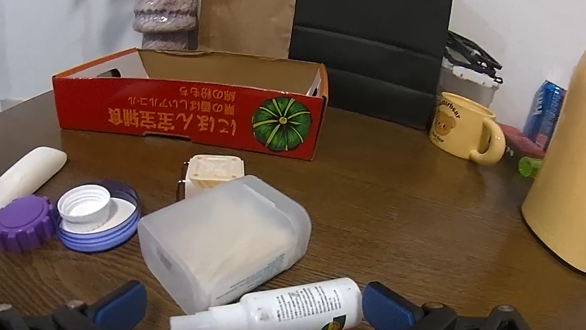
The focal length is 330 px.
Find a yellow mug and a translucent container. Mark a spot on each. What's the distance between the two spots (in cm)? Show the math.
Yellow mug: at (466, 129), depth: about 39.5 cm
Translucent container: at (211, 246), depth: about 16.8 cm
Offset across the image: about 34.8 cm
Depth offset = 39.5 - 16.8 = 22.7 cm
Distance = sqrt(offset across the image^2 + depth offset^2) = sqrt(34.8^2 + 22.7^2) = 41.5 cm
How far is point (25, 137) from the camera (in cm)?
35.2
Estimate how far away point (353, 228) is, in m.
0.25
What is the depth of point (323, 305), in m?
0.15
